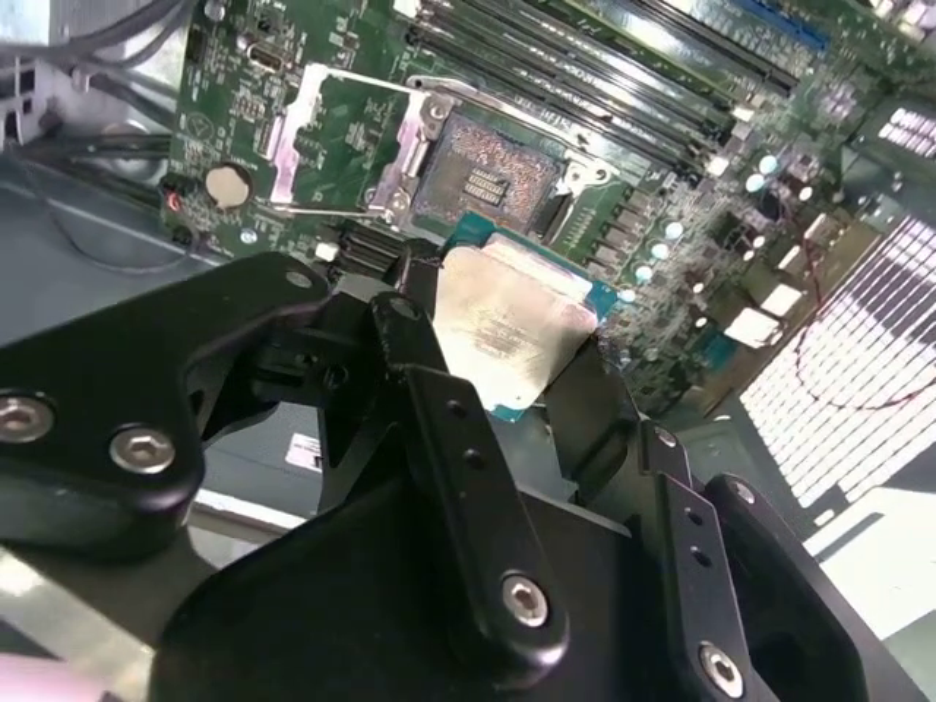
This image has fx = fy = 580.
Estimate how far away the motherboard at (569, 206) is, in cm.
27.1
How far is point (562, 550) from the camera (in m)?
0.08
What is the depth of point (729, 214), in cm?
28.4
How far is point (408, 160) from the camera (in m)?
0.27
